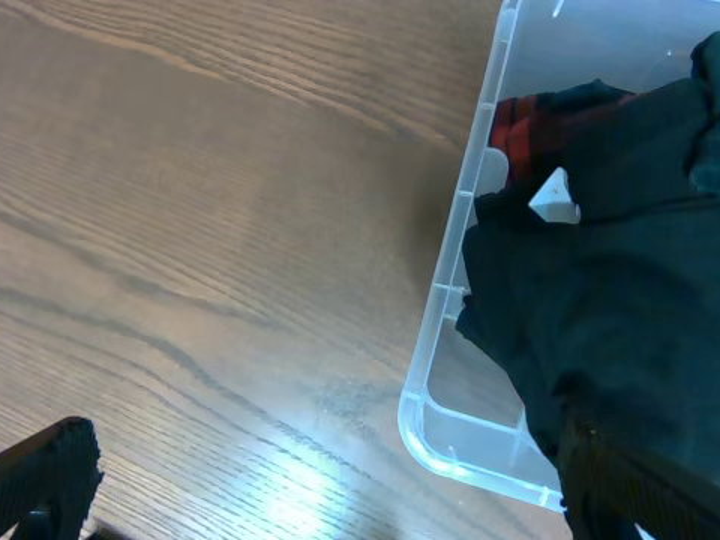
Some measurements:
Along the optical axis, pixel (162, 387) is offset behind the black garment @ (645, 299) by 14.7 centimetres.
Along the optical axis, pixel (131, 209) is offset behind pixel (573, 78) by 9.2 centimetres.
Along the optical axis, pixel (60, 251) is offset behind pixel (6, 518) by 34.2 centimetres.
